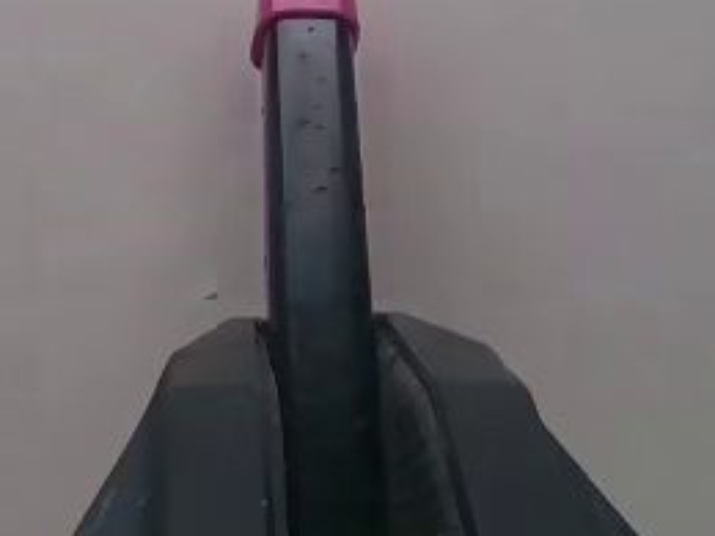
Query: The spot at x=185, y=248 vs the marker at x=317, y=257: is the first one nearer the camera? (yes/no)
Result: no
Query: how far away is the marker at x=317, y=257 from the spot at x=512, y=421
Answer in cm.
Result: approximately 2.6 cm
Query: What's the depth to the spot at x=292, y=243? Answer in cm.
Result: approximately 9.6 cm
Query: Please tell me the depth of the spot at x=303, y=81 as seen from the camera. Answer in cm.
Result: approximately 10.6 cm
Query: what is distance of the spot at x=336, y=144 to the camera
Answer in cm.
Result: approximately 10.2 cm
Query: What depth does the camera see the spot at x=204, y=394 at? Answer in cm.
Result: approximately 7.7 cm
